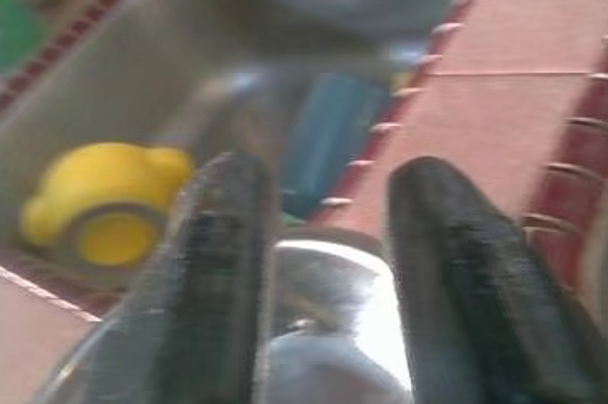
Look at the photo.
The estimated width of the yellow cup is 105 mm.
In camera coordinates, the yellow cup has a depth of 492 mm.
